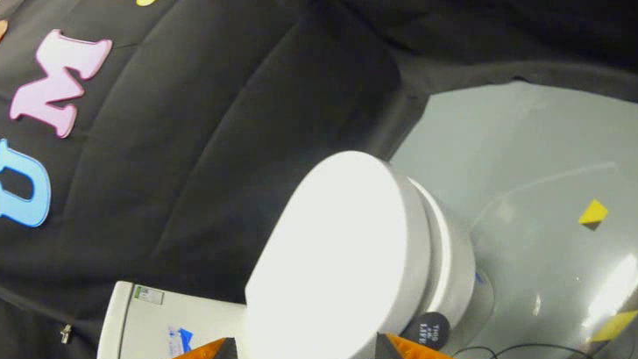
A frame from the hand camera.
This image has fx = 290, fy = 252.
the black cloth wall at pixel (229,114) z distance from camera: 792 millimeters
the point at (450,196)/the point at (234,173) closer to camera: The point at (450,196)
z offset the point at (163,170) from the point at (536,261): 321 millimeters
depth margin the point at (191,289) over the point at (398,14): 223 millimeters
